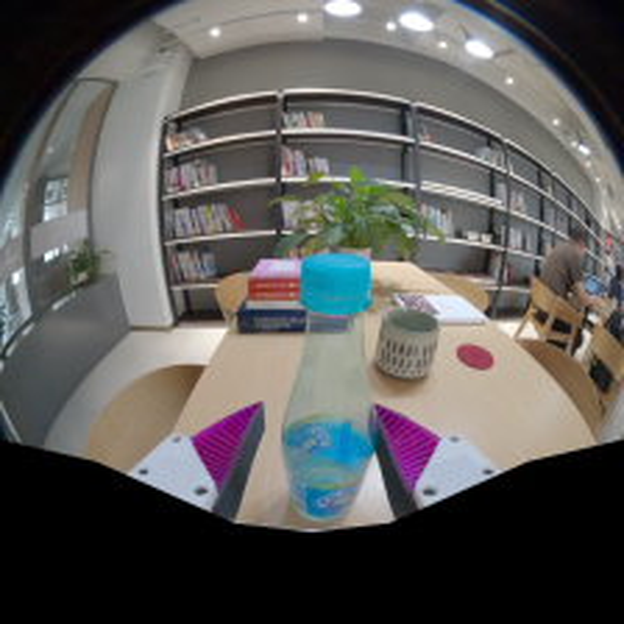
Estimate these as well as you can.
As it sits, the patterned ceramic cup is 90 millimeters tall.
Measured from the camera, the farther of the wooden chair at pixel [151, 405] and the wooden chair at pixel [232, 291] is the wooden chair at pixel [232, 291].
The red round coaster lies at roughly 393 millimeters from the camera.
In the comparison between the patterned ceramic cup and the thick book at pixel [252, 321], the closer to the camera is the patterned ceramic cup.
